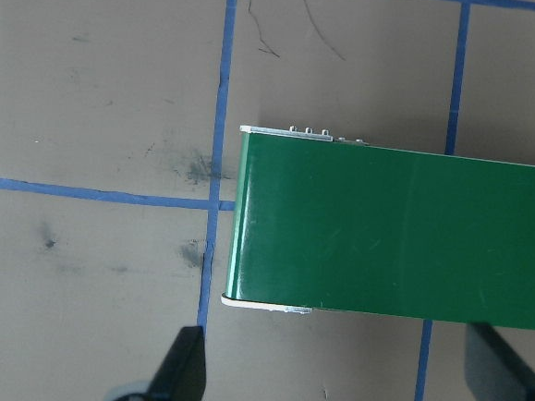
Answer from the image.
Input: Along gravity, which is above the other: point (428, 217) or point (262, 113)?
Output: It's point (428, 217).
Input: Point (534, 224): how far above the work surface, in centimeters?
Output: It's 6.8 centimeters up.
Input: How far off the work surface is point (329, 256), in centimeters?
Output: It's 7.0 centimeters up.
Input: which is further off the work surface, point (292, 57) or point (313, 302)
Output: It's point (313, 302).
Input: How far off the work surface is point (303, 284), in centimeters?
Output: It's 7.2 centimeters up.
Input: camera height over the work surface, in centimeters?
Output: The camera is at 44.8 centimeters.
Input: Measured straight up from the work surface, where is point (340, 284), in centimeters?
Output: Its height is 7.1 centimeters.
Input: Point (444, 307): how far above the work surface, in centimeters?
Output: It's 7.3 centimeters up.
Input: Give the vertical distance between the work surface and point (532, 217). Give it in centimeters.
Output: It's 6.8 centimeters up.
